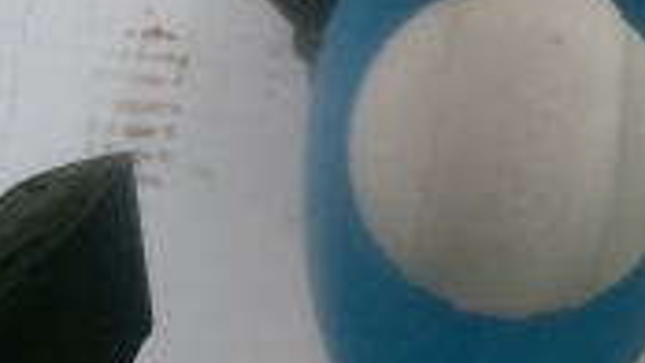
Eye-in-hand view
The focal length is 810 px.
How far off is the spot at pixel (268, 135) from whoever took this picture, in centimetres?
36.5cm
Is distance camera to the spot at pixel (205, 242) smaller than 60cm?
yep
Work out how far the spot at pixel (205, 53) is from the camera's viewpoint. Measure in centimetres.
37.0cm
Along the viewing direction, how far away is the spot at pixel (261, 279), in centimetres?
36.5cm
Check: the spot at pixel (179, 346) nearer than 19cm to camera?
nope
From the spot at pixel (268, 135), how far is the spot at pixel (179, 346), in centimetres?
10.1cm
